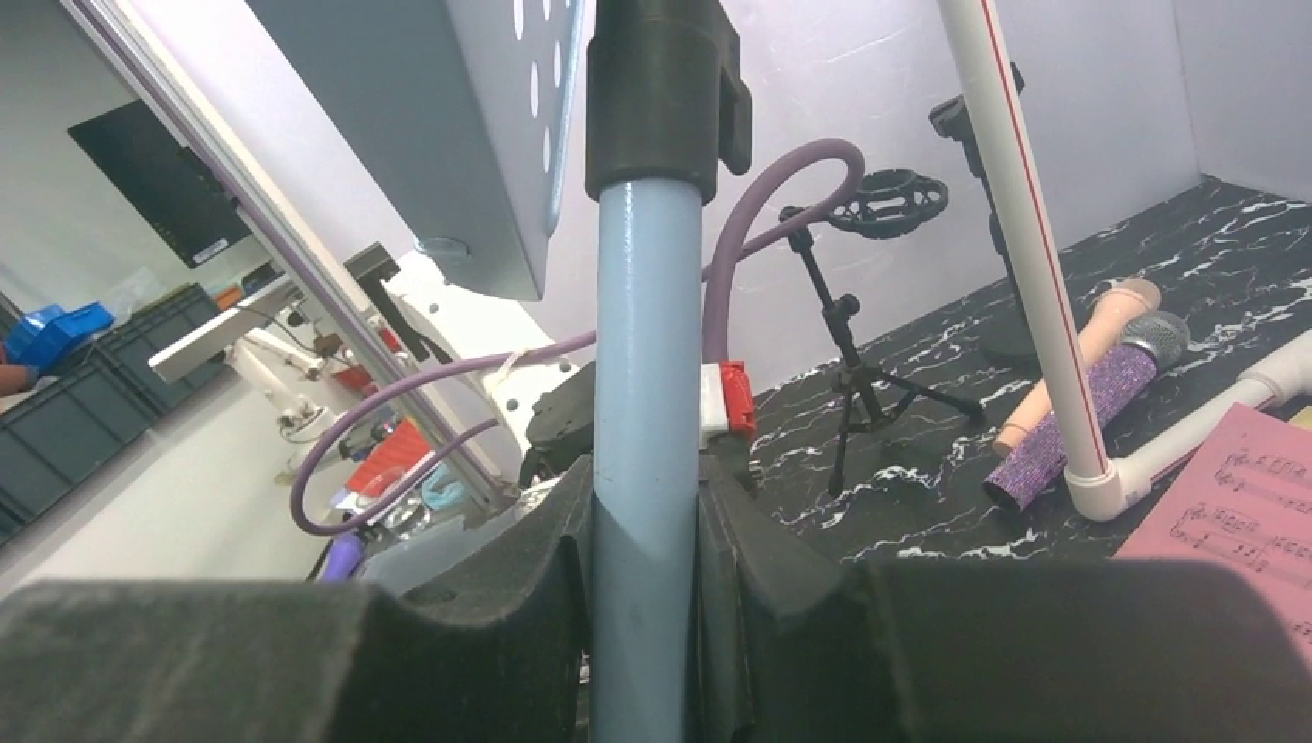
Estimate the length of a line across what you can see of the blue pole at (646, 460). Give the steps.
Real span ≈ 1.8 cm
Edges: (594, 459), (696, 461)
Apparent span = √((696 - 594)² + (461 - 459)²) = 102 px
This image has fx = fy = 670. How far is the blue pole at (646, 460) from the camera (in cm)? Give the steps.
Distance from the camera = focal length × real span / apparent span = 670 × 1.8 / 102 = 11.8 cm
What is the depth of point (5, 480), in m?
1.943
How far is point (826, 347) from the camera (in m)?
0.908
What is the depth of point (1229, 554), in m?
0.441
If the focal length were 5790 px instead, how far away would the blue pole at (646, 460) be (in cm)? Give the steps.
Distance from the camera = focal length × real span / apparent span = 5790 × 1.8 / 102 = 102.2 cm
